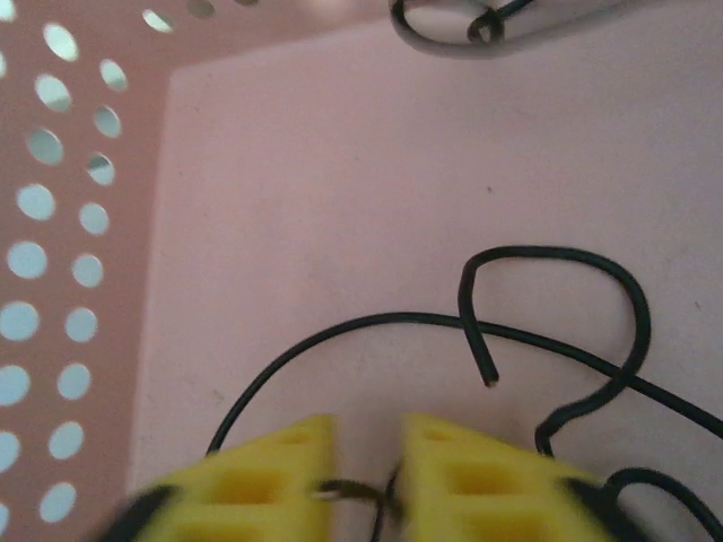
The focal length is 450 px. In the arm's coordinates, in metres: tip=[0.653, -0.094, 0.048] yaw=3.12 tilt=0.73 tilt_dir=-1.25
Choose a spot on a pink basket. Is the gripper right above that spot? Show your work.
Pink basket: at (113, 339)
Going straight down, the gripper lands at: (384, 429)
Gap right in the image ≈ -0.082 m
Gap up in the image ≈ 0.023 m
Image right, in the arm's axes = (cos(yaw), sin(yaw)) = (cos(3.12), sin(3.12)) = (-1.000, 0.022)
Image up, in the arm's axes = (-sin(yaw), cos(yaw)) = (-0.022, -1.000)
Move = gap right × image right + gap up × image up = -0.082 × (-1.000, 0.022) + 0.023 × (-0.022, -1.000) = (0.081, -0.025) m
New position = tip + move = (0.653, -0.094) + (0.081, -0.025) = (0.734, -0.119) m
Length of the move = √(0.081² + (-0.025)²) = 0.085 m
Lined up (within 0.02 m)? 0.085 ≥ 0.02, so no
